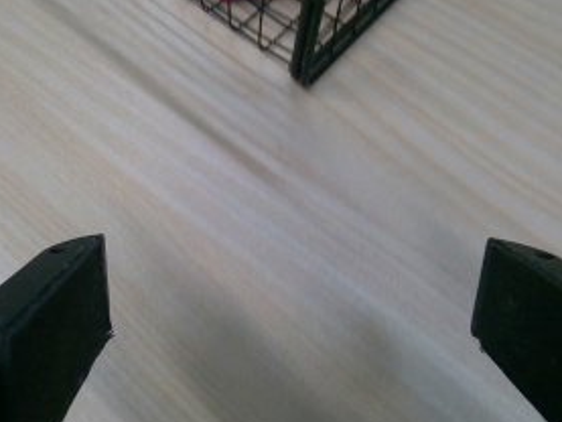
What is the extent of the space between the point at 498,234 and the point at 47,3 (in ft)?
0.58

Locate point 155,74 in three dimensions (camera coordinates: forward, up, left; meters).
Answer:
(0.151, 0.047, 0.044)

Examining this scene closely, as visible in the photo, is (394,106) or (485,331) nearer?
(485,331)

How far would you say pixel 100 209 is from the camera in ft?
0.43

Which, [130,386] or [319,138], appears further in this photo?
[319,138]

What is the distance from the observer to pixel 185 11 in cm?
16.2

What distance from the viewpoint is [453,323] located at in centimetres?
13.1

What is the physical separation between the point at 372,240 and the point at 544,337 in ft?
0.21

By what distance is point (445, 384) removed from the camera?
4.91 inches

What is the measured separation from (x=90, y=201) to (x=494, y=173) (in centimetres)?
13.0

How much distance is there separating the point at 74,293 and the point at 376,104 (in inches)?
4.64

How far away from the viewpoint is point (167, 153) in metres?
0.14

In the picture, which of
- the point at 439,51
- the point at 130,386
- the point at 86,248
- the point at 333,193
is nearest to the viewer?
the point at 86,248

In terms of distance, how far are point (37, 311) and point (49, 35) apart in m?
0.13

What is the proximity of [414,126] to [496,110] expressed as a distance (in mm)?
30

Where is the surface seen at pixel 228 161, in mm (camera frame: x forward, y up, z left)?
(142, 16, 17)

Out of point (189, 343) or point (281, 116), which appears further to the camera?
point (281, 116)

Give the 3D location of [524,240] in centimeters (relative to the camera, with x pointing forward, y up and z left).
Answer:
(14.3, -0.9, -7.5)

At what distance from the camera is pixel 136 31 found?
0.513 ft

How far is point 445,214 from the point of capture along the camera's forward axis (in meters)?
0.14

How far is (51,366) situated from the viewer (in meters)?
0.07

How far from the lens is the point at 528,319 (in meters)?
0.08

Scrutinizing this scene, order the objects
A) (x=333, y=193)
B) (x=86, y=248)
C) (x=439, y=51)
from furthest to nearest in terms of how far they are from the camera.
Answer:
1. (x=439, y=51)
2. (x=333, y=193)
3. (x=86, y=248)
